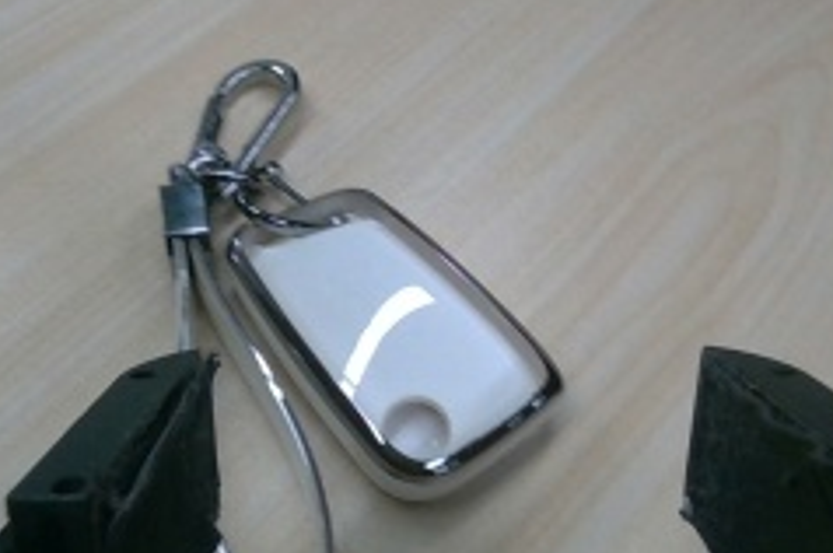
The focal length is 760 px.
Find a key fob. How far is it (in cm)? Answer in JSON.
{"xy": [428, 379], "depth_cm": 14.6}
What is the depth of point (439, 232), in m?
0.179
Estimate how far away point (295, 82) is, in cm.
19.3
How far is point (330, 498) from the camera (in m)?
0.146
